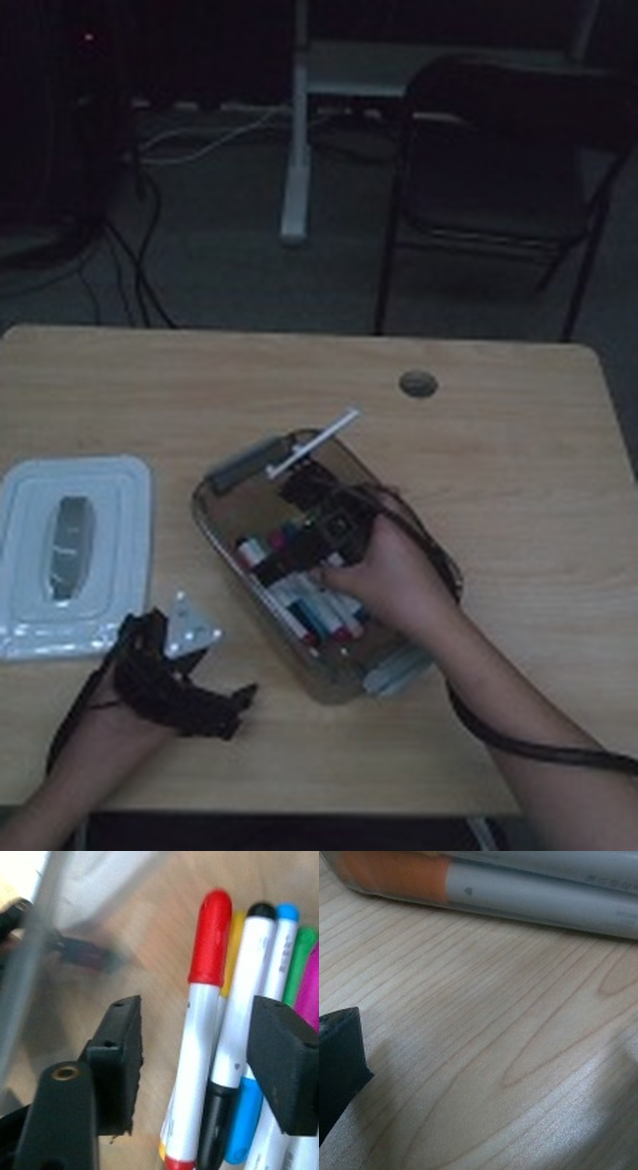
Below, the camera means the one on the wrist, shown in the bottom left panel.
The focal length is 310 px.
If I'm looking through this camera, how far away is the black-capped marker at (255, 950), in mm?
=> 151mm
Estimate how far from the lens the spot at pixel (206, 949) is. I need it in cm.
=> 14.8cm
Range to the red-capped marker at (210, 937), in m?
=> 0.149m
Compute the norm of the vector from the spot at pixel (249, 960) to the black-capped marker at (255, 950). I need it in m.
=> 0.006m
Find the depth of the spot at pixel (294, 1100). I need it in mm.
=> 74mm
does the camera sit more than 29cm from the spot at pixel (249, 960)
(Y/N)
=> N
